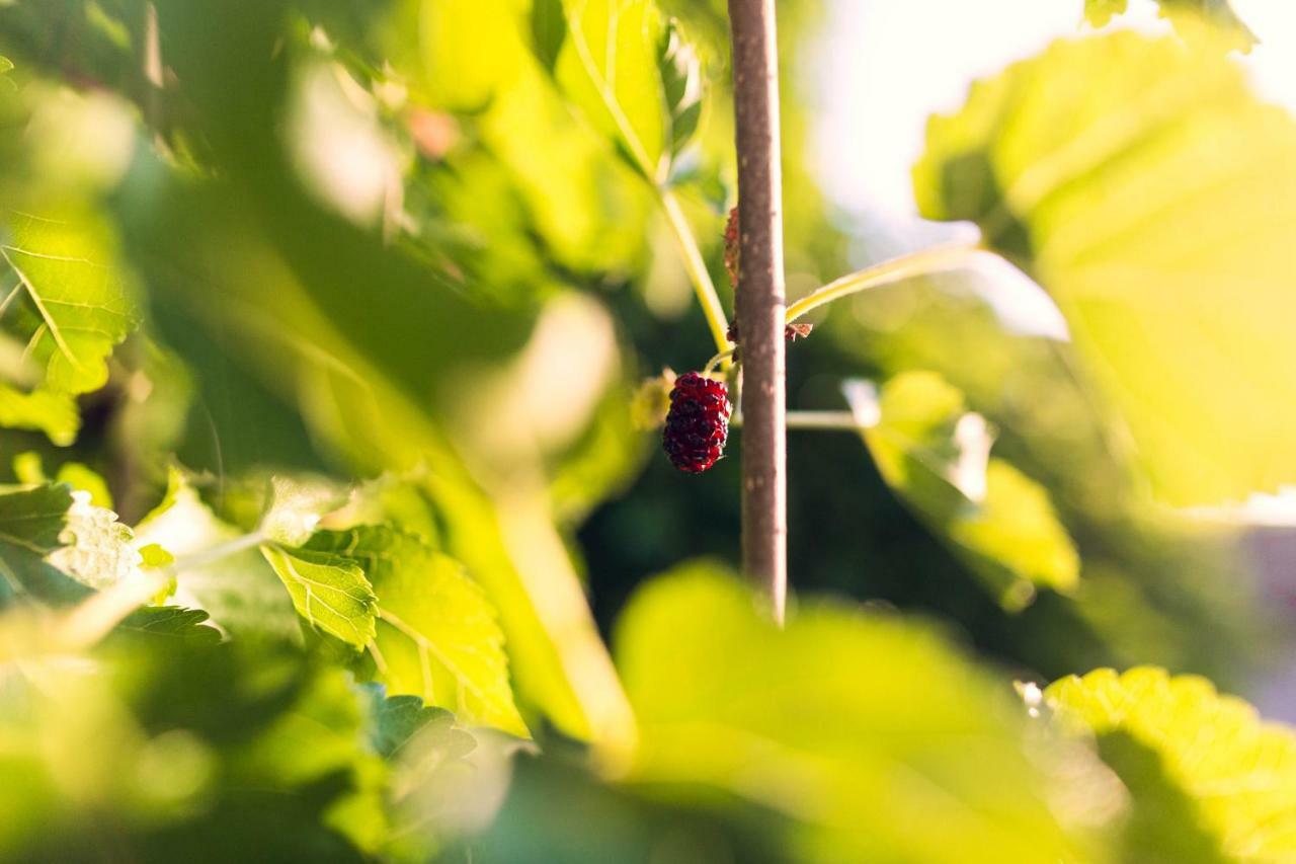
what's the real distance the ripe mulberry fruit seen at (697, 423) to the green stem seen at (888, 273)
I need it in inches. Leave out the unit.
1.9
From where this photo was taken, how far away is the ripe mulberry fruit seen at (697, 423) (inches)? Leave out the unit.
9.8
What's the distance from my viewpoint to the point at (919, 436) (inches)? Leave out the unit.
12.7
